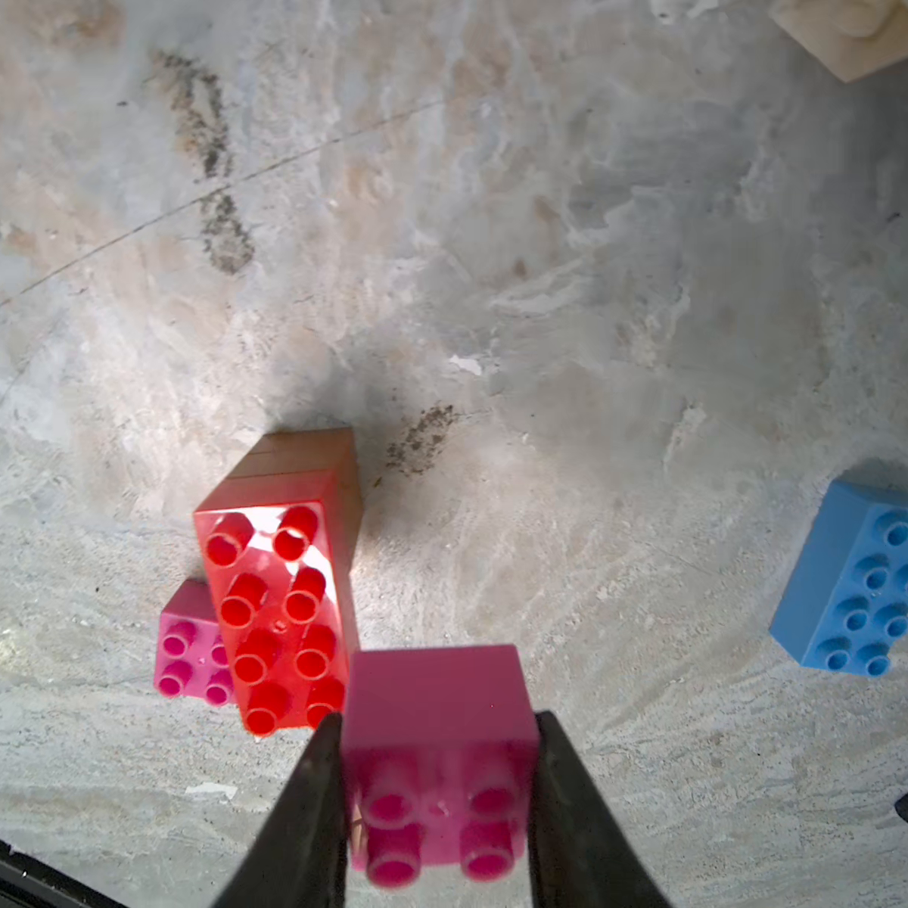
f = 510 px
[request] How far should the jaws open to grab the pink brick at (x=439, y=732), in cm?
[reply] Roughly 3.1 centimeters
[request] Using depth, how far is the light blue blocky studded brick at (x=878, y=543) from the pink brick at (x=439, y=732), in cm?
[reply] Roughly 17.9 centimeters
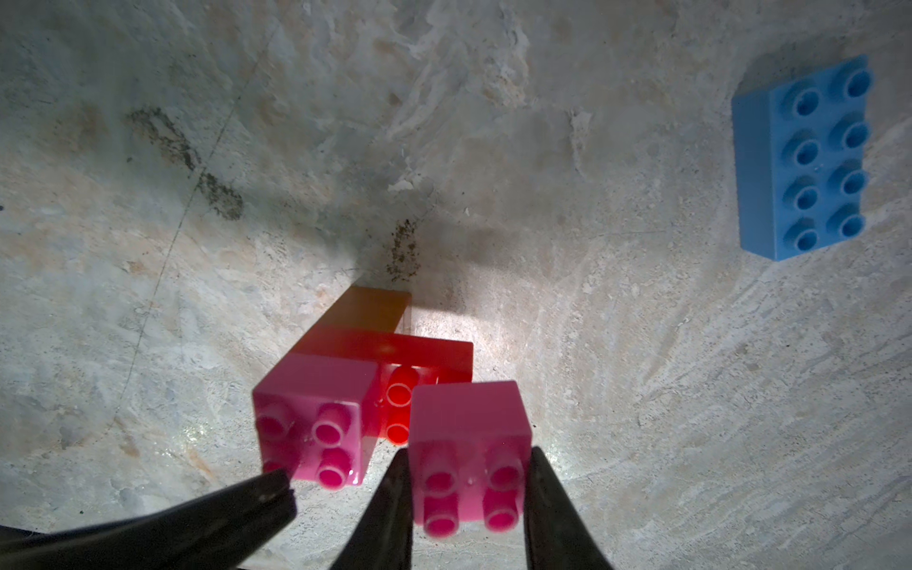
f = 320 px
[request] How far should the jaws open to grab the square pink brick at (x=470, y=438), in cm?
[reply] Roughly 3.1 centimeters
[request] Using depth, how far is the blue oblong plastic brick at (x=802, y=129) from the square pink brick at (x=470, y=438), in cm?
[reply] Roughly 15.3 centimeters
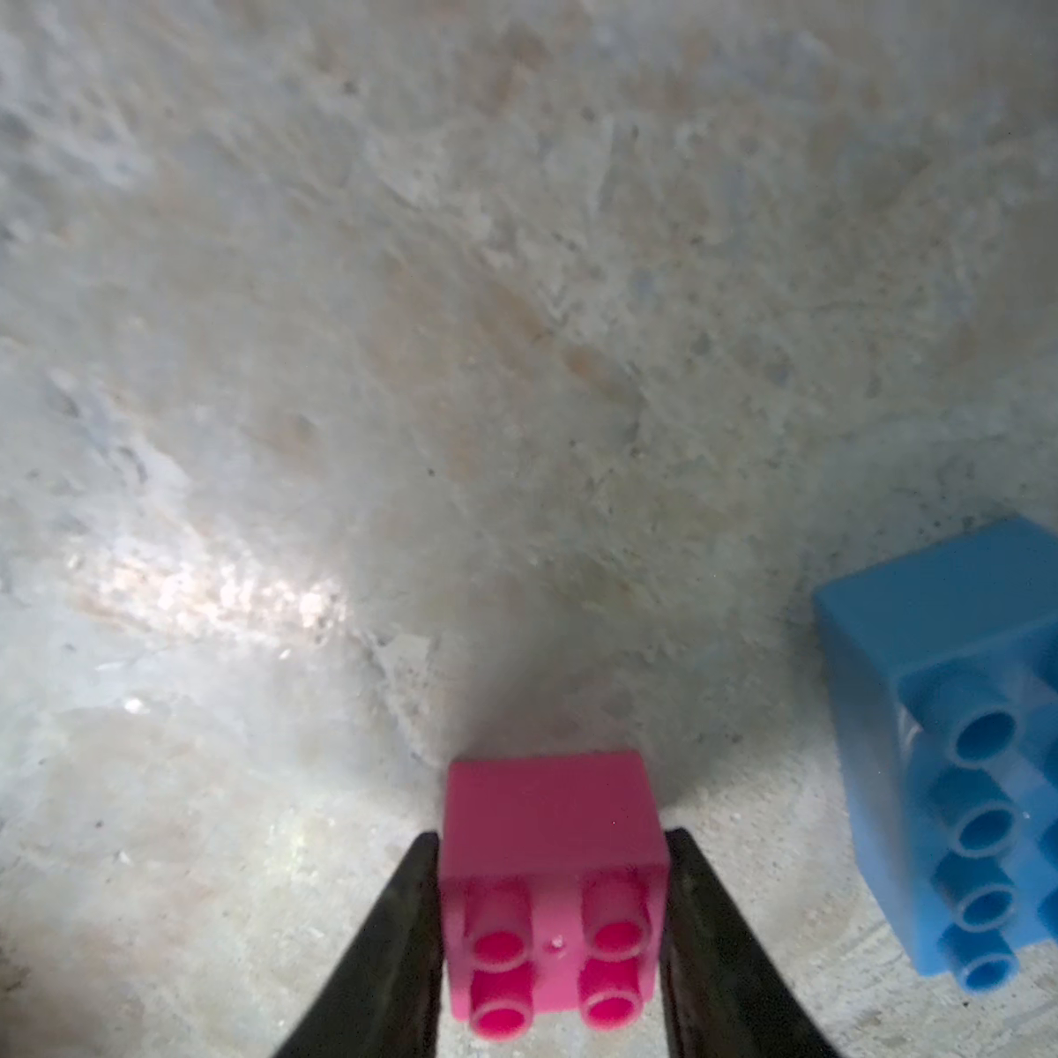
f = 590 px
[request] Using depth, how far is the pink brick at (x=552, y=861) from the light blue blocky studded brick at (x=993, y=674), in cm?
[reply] Roughly 6.0 centimeters
